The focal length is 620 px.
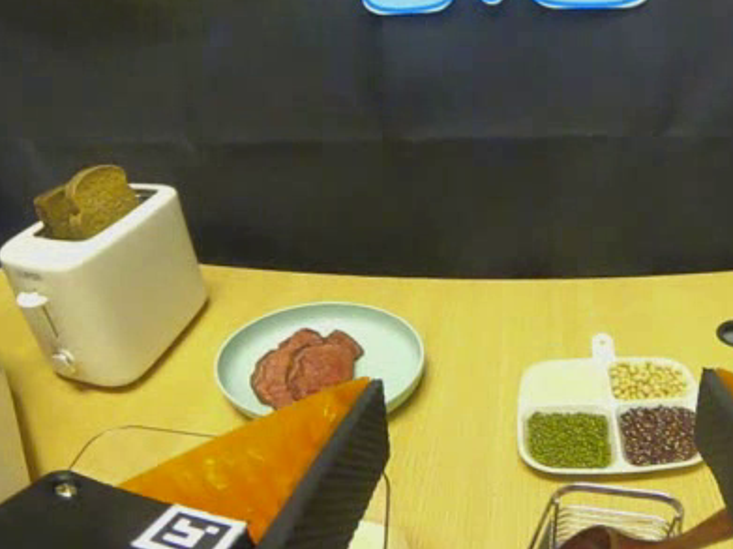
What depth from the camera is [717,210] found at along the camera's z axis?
2.146ft

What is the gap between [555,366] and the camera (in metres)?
0.539

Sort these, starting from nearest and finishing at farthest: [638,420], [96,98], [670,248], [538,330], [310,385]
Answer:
[638,420], [310,385], [538,330], [670,248], [96,98]

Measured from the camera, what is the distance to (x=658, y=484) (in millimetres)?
389

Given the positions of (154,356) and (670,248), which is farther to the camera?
(670,248)

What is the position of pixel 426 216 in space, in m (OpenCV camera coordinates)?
(0.076, -0.084, 0.760)

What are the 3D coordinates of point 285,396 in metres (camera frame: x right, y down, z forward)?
(-0.076, 0.126, 0.533)

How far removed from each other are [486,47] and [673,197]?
31.3 cm

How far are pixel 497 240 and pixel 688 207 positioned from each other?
249 mm

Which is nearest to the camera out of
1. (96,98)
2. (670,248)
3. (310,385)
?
(310,385)

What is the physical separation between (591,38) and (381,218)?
367mm

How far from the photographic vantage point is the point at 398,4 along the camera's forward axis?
633mm

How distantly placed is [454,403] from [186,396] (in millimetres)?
258

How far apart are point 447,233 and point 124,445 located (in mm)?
488

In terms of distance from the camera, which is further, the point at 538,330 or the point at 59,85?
the point at 59,85

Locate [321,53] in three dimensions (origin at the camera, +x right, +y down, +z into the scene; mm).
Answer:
(-64, -298, 688)

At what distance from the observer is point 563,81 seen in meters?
0.627

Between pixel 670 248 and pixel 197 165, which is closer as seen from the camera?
pixel 670 248

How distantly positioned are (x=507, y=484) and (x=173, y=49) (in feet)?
2.287

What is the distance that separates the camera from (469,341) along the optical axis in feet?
2.004

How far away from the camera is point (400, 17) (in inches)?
25.22

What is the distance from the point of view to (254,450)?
12.4 centimetres

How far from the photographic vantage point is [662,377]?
0.488 metres
